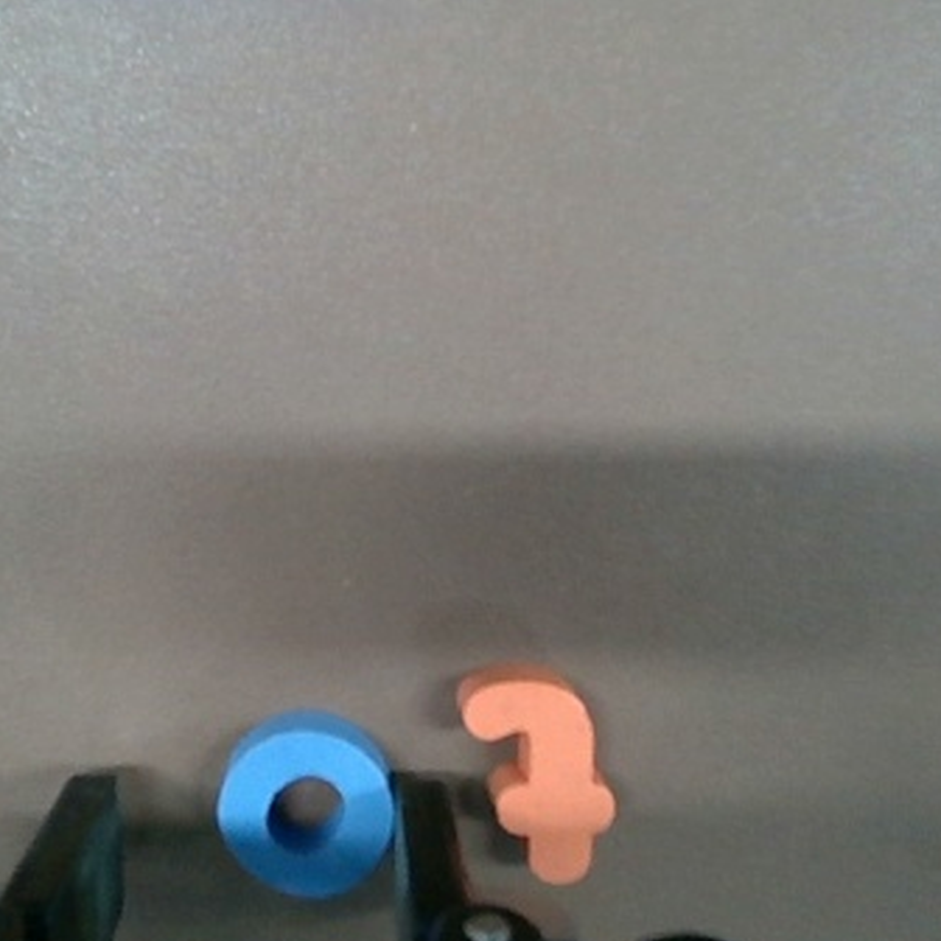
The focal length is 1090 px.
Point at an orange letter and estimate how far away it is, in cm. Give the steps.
Location: (555, 802)
Edges: (508, 665), (581, 874)
Span in the image = √((581 − 508)² + (874 − 665)²) = 221 px
Actual span ≈ 3.1 cm
Distance from the camera = focal length × actual span ÷ span in the image = 1090 × 3.1 ÷ 221 = 15.3 cm
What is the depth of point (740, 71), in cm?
14.8
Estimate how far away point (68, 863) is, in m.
0.133
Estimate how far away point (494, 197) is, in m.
0.150
